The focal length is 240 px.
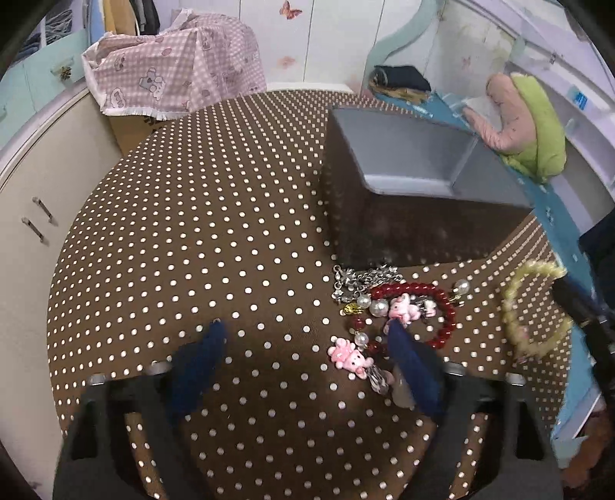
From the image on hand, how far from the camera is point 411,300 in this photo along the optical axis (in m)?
0.144

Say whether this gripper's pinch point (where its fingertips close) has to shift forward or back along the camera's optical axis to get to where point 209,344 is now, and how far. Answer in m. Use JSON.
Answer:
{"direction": "back", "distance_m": 0.043}

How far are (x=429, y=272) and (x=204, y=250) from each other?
161 millimetres

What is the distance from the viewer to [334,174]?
0.146 metres

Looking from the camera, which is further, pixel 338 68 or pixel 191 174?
pixel 338 68

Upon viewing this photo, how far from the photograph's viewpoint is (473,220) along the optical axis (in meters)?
0.116

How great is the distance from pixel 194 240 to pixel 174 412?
126 mm

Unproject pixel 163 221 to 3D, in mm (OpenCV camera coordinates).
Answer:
(-117, -30, 165)

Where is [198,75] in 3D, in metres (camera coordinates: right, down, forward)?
(-0.329, -0.546, 0.495)

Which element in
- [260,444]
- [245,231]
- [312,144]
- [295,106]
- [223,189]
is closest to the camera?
[260,444]

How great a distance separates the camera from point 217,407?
0.104 metres

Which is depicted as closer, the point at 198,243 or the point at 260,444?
the point at 260,444

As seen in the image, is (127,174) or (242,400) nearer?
(242,400)

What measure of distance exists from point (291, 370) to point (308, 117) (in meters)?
0.278

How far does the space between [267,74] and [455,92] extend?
133.9 centimetres

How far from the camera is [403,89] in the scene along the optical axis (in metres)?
1.020

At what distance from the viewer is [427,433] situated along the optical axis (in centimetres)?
9.9

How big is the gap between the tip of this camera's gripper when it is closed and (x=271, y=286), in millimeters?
31

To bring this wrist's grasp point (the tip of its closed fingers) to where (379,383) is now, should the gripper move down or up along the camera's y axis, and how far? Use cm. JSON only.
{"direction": "down", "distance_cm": 3.5}

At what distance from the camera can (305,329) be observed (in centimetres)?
13.2

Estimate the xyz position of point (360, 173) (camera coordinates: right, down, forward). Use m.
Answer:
(0.024, -0.038, 0.102)

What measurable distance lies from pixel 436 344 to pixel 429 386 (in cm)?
7.1

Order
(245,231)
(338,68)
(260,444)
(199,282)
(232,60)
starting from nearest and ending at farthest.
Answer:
(260,444), (199,282), (245,231), (232,60), (338,68)

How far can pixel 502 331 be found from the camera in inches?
5.28

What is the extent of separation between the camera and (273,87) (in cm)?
109.9

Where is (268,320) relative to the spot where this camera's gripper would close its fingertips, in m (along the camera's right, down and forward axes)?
(-0.023, 0.001, 0.002)
